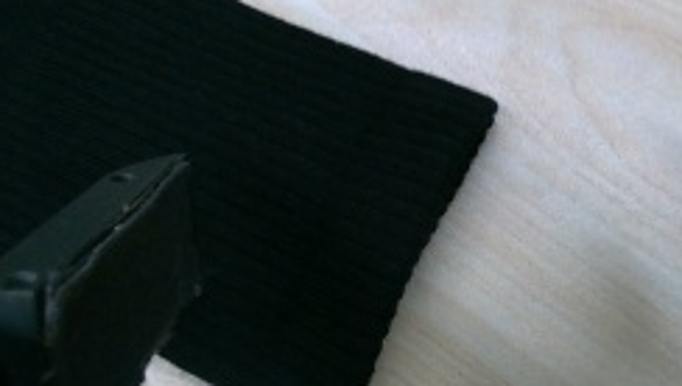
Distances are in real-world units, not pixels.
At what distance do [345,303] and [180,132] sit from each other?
0.169 feet

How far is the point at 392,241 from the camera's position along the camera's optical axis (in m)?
0.125

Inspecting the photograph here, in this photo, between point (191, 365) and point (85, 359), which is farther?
point (191, 365)

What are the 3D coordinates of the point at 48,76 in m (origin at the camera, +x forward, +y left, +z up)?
(0.146, 0.067, 0.027)

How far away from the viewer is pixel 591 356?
0.114m

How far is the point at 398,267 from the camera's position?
12.3 centimetres

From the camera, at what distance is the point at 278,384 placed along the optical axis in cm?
12.2

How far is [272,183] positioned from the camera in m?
0.132

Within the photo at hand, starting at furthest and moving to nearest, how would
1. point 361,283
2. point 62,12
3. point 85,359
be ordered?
point 62,12 > point 361,283 > point 85,359

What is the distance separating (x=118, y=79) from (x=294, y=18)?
0.043 meters

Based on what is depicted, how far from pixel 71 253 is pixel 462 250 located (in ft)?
0.251

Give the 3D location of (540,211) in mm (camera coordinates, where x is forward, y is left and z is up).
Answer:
(122, -41, -4)

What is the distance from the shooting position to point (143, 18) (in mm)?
146

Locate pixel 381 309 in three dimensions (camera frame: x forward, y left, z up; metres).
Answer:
(0.122, -0.008, -0.023)

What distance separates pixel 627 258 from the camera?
11.7cm

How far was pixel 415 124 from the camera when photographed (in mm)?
129

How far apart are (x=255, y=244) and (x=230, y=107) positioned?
3.1cm

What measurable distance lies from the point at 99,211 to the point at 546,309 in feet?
0.272

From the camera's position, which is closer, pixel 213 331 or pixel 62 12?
pixel 213 331

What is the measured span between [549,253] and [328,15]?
7.2cm

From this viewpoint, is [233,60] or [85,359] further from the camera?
[233,60]

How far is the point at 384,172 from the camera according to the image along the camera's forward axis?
5.05 inches

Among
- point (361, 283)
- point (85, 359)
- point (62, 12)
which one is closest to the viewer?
point (85, 359)
